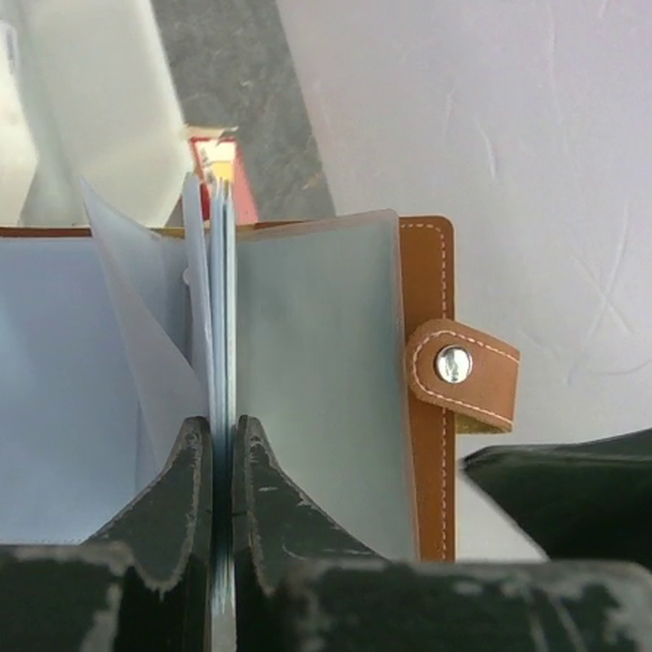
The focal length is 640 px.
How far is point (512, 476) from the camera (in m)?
0.215
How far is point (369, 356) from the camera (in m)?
0.168
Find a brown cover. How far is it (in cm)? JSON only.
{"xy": [424, 230], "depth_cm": 17.9}
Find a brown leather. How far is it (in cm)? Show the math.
Position in the image: (481, 396)
Edge pixels: (456, 412), (466, 327)
Span in pixels = √((466 − 456)² + (412 − 327)²) = 86 px
Actual span ≈ 2.3 cm
Distance from the camera = focal length × actual span ÷ span in pixels = 640 × 2.3 ÷ 86 = 17.1 cm
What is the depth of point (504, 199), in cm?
65.0
